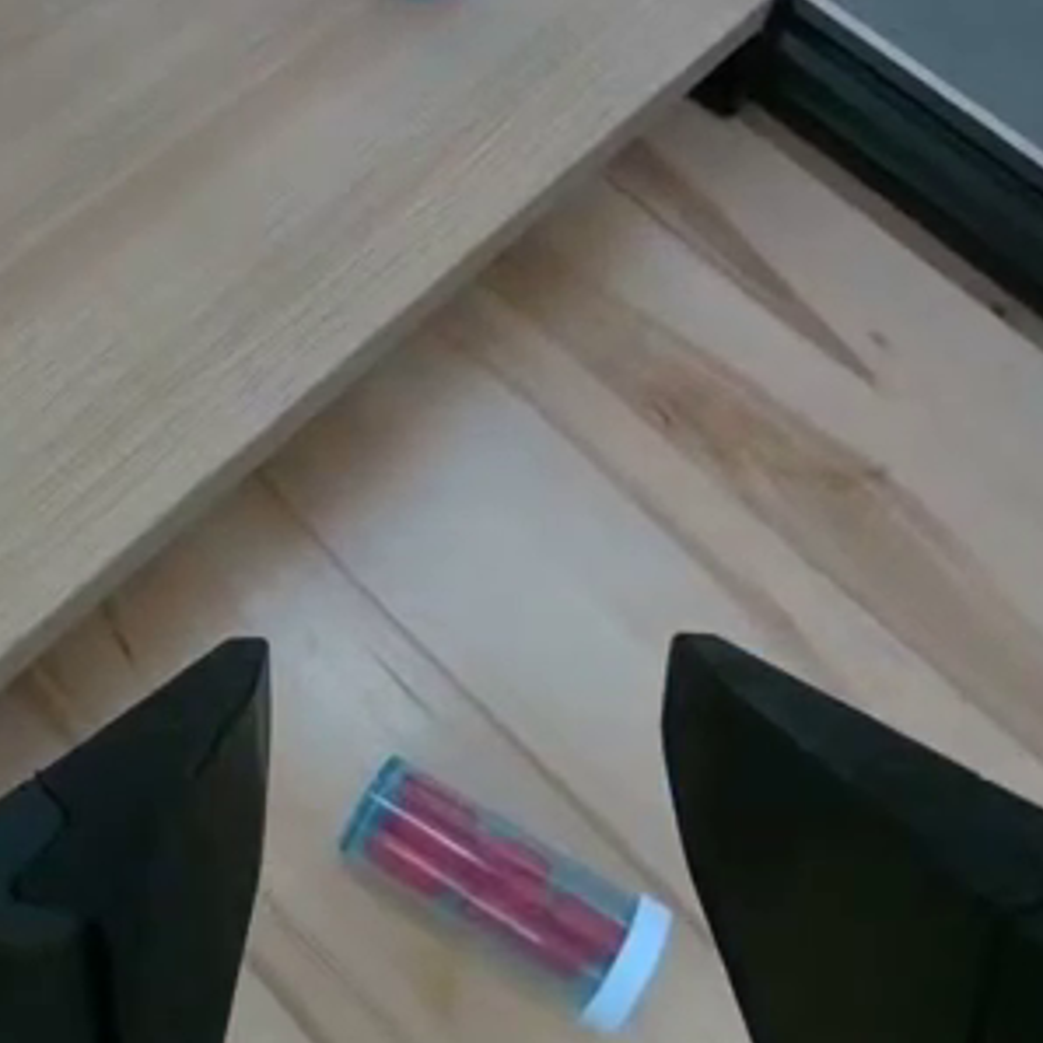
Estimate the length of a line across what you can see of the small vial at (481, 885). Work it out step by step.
Real size ~ 6.4 cm
Edges: (352, 815), (649, 978)
Size in the image = sqrt((649 - 352)**2 + (978 - 815)**2) = 339 px
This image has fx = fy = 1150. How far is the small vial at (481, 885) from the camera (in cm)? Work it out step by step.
Depth = focal length * real size / size in the image = 1150 * 6.4 / 339 = 21.7 cm
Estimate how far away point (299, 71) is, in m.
0.257
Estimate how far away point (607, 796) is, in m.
0.244
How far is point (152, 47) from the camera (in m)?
0.259
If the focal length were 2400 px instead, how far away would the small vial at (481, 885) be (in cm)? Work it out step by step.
Depth = focal length * real size / size in the image = 2400 * 6.4 / 339 = 45.3 cm
